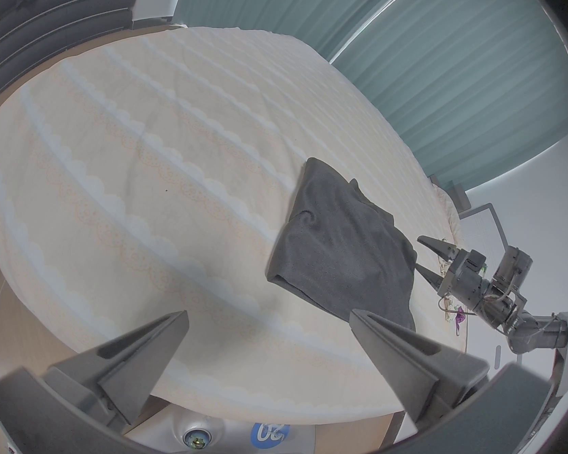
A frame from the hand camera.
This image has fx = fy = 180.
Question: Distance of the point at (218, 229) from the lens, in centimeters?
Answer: The point at (218, 229) is at a depth of 15.5cm.

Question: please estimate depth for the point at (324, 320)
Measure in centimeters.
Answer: In camera coordinates, the point at (324, 320) has a depth of 18.7cm.

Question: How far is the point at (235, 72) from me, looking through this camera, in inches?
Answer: The camera sees the point at (235, 72) at a depth of 10.3in.

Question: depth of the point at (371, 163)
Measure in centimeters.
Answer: The camera sees the point at (371, 163) at a depth of 44.2cm.

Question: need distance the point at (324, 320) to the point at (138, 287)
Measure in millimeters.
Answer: The Euclidean distance from the point at (324, 320) to the point at (138, 287) measures 188mm.

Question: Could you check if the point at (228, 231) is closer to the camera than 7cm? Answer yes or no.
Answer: no

